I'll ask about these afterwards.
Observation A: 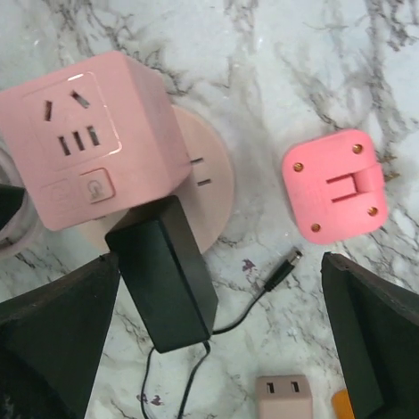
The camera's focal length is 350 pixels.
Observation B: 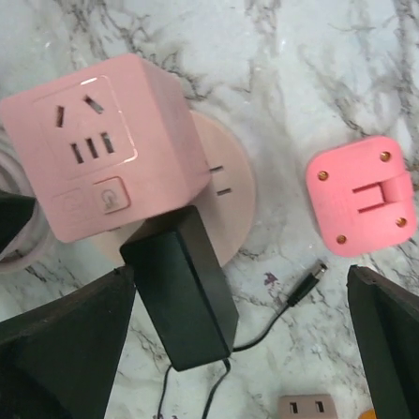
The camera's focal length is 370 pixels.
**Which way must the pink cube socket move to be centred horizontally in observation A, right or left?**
right

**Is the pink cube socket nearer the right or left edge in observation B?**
left

